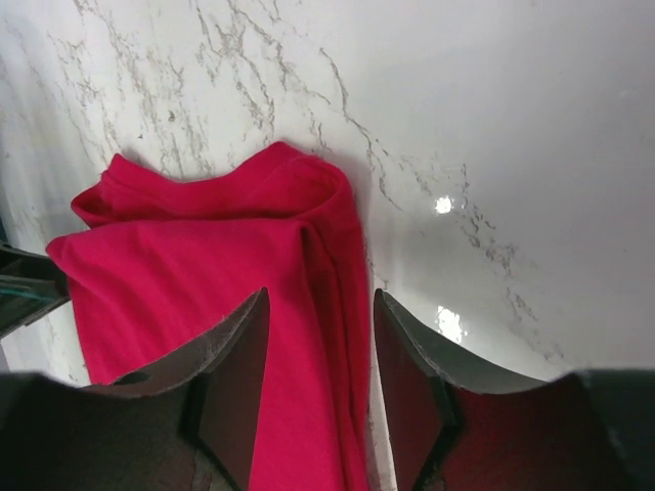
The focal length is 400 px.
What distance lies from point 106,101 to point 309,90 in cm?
16.9

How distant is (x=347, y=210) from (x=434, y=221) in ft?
0.114

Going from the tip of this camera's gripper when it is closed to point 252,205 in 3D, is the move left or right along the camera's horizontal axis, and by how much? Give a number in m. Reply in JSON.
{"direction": "left", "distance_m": 0.033}

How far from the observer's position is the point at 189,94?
0.208 m

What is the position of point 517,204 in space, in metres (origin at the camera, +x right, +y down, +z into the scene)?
(0.061, -0.013, 0.126)

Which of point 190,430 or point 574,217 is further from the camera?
point 574,217

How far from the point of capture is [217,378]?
0.258 feet

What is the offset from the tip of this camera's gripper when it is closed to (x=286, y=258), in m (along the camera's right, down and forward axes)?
(-0.015, -0.016, 0.018)

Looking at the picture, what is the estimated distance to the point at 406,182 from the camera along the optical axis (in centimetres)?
14.7

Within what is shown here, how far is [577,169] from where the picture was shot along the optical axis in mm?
114

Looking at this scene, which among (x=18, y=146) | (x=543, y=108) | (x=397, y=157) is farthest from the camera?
(x=18, y=146)

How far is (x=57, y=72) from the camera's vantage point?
291mm

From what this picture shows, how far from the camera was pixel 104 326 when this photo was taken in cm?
27.9

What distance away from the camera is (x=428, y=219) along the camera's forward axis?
146mm

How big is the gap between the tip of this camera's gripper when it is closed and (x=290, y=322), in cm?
3.0

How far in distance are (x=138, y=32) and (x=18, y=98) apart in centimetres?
20.6

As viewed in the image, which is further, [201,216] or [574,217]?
[201,216]

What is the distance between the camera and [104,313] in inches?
10.82

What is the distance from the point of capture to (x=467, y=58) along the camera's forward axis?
4.91 inches

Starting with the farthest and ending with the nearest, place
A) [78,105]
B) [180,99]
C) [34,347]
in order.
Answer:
[34,347] > [78,105] > [180,99]

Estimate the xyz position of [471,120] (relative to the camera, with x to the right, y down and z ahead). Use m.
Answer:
(0.047, -0.041, 0.129)

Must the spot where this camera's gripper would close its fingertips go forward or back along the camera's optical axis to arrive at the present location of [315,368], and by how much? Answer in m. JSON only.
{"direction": "forward", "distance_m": 0.024}

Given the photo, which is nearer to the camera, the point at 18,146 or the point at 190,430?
the point at 190,430

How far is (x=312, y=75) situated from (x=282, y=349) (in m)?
0.117

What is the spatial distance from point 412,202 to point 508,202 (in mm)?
33

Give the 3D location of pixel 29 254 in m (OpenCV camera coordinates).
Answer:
(-0.239, 0.006, 0.320)

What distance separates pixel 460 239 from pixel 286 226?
6.9cm
